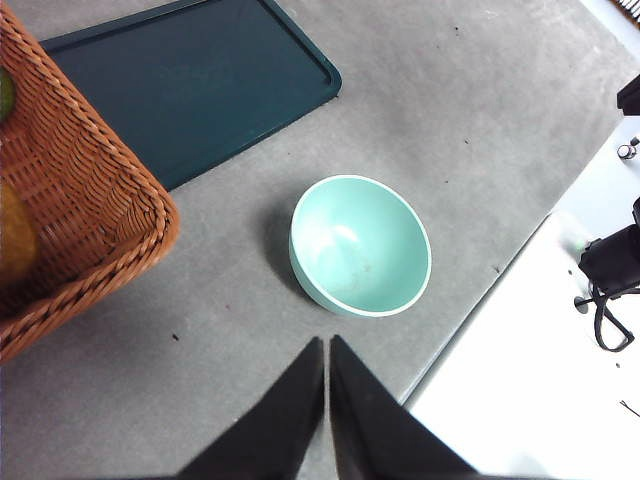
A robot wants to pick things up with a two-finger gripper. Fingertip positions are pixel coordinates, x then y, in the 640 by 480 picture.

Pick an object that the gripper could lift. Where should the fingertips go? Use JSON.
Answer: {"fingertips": [[277, 203], [318, 231]]}

